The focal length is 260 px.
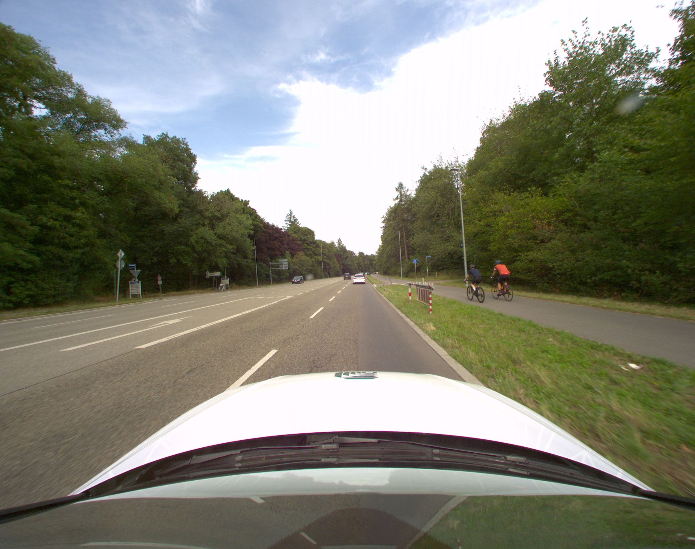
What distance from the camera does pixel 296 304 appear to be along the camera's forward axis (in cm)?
1415

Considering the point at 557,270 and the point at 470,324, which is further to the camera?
the point at 557,270

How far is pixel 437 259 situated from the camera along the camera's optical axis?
1606 inches

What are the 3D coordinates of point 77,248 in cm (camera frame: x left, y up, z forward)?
(1992, 176, 1882)

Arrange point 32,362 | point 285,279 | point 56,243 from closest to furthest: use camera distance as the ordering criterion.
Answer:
point 32,362
point 56,243
point 285,279

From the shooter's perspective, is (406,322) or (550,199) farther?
(550,199)

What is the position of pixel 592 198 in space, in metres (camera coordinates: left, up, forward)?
(-11.52, 3.53, 12.46)

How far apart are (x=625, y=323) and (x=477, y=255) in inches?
536

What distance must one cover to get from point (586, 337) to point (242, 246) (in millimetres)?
39073

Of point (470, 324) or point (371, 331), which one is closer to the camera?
point (371, 331)

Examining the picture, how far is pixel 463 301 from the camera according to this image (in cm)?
1133

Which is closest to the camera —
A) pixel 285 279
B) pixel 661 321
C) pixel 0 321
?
pixel 661 321

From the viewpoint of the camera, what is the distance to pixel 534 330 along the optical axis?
6274mm

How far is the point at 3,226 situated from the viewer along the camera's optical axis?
1549 cm

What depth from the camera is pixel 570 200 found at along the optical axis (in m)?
11.4

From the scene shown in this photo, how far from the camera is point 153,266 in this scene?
33.9 metres

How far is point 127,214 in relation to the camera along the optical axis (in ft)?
119

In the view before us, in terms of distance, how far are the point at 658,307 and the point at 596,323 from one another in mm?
2653

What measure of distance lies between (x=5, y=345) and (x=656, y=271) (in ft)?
61.1

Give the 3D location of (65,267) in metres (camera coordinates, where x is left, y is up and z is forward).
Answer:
(22.42, 0.40, 20.35)

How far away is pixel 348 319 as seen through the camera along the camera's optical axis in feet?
29.5

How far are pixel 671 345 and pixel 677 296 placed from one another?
4.74 meters

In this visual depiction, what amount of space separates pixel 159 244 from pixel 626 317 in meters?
38.2
